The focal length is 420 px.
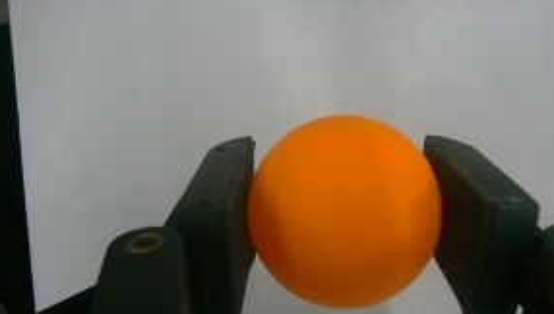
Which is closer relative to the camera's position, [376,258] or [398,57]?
[376,258]

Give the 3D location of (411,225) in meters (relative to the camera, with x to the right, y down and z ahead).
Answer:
(0.028, 0.014, 0.084)

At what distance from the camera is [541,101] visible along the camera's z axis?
16.0 cm

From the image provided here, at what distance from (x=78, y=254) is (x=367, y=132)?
0.143 metres

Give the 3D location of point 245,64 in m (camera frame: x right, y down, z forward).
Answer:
(-0.013, -0.040, 0.187)

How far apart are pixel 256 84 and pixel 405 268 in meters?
0.118

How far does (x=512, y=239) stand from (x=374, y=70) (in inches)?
4.51

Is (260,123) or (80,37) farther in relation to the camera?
(80,37)

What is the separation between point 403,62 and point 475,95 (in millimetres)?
32

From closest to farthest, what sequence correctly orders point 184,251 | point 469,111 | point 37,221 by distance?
1. point 184,251
2. point 469,111
3. point 37,221

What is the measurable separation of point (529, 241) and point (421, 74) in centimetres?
11.1

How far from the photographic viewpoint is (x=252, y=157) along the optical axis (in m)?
0.111

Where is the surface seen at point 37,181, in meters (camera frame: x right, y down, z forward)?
(-0.105, 0.011, 0.193)

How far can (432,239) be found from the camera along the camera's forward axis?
8.8 cm

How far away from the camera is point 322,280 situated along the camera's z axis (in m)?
0.087

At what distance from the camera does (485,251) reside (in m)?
0.075

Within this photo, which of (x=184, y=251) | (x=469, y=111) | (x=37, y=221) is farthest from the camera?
(x=37, y=221)

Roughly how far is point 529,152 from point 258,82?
0.371 feet

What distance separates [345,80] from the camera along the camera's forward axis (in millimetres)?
177

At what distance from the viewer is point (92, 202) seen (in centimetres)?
18.5

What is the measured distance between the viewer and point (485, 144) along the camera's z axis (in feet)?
0.524

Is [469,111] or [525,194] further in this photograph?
[469,111]

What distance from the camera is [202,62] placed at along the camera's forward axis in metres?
0.191
